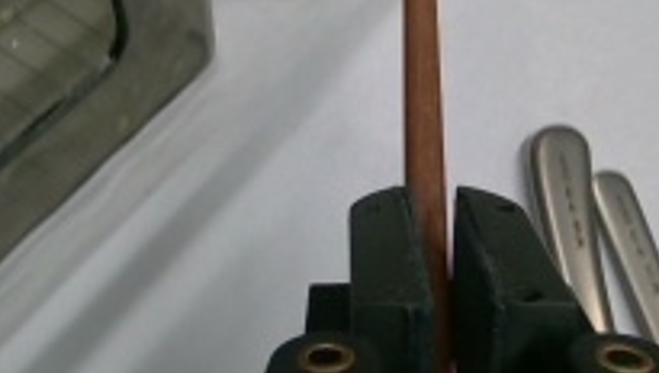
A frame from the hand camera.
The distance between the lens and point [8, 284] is 167mm.
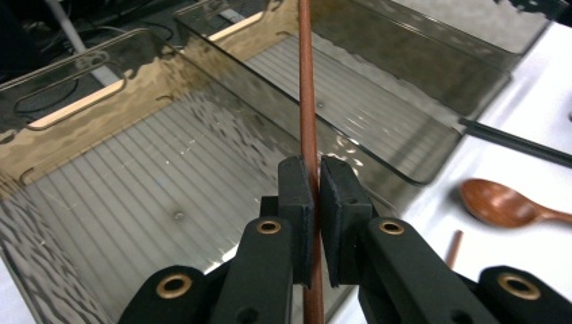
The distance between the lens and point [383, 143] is 285mm.
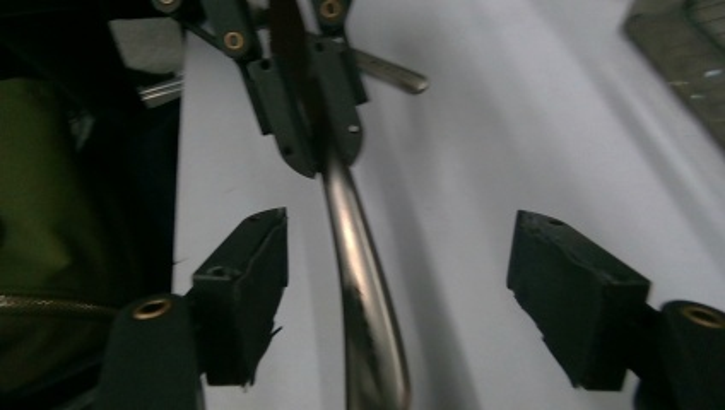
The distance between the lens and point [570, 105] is 191mm.
